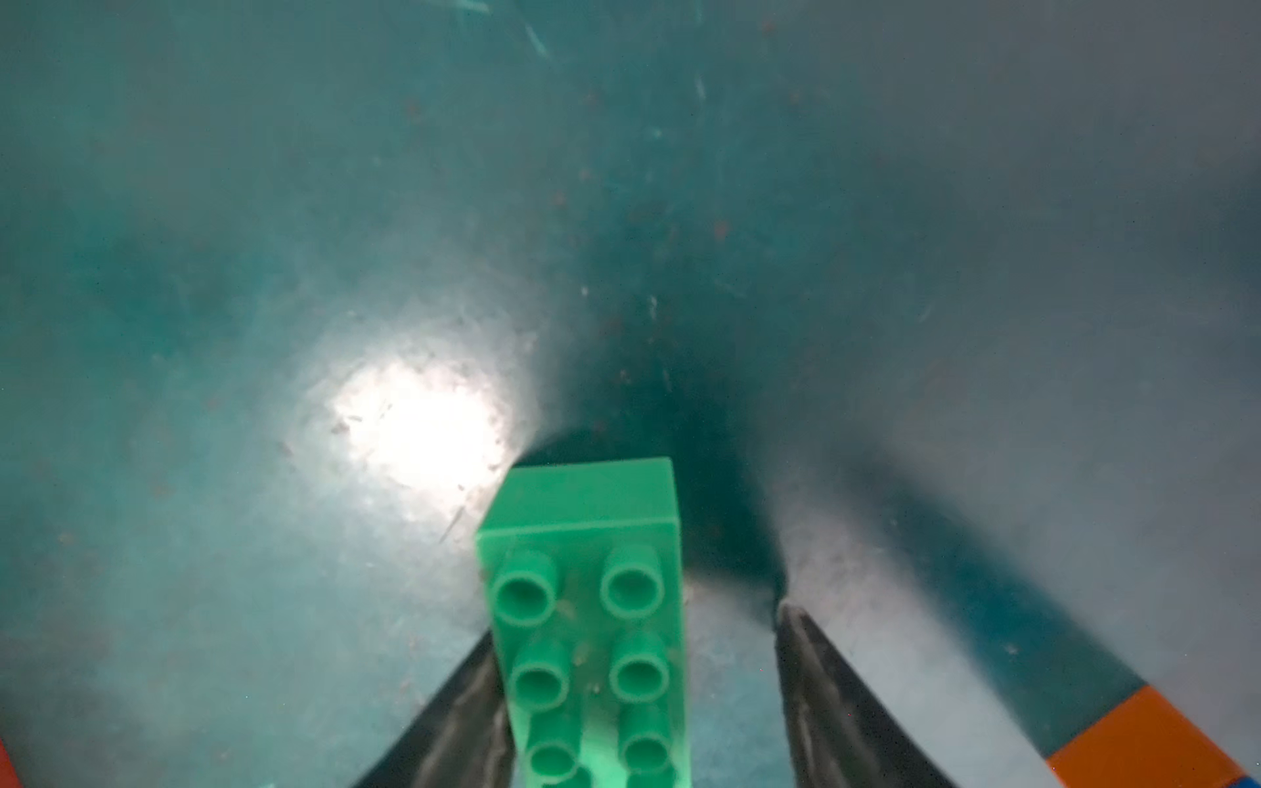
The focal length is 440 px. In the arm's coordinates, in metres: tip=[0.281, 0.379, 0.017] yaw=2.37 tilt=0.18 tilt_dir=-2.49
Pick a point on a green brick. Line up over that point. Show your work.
Green brick: pixel (580, 529)
Going straight down, the gripper lands at: (641, 639)
Error right in the image: about -0.010 m
Error up in the image: about 0.035 m
Image right, in the arm's axes = (cos(yaw), sin(yaw)) = (cos(2.37), sin(2.37)) = (-0.717, 0.697)
Image up, in the arm's axes = (-sin(yaw), cos(yaw)) = (-0.697, -0.717)
Move = error right * image right + error up * image up = -0.010 * (-0.717, 0.697) + 0.035 * (-0.697, -0.717) = (-0.017, -0.032) m
Goal = tip + move = (0.281, 0.379) + (-0.017, -0.032) = (0.264, 0.347) m
Length of the move = sqrt((-0.017)^2 + (-0.032)^2) = 0.036 m
Lined up before the move (within 0.02 m)? 0.036 >= 0.02, so no
